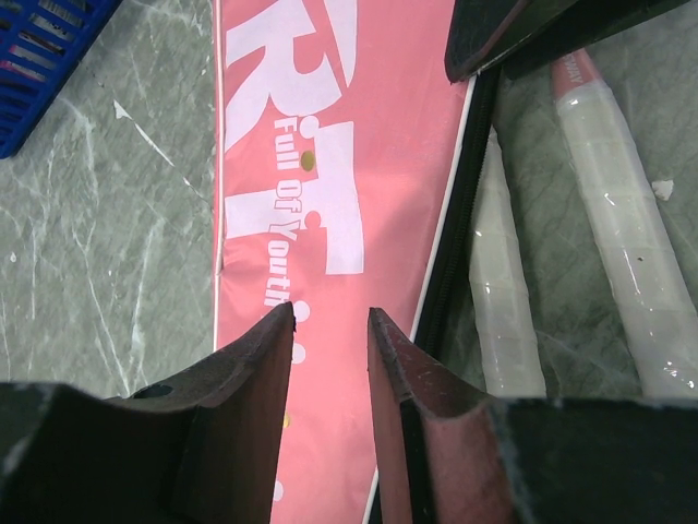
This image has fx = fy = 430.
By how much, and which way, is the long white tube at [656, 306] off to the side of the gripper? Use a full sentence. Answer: For the fingers to line up with the long white tube at [656, 306], the hand should shift 13.1 cm right.
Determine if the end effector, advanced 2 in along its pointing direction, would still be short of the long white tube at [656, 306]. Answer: Nope
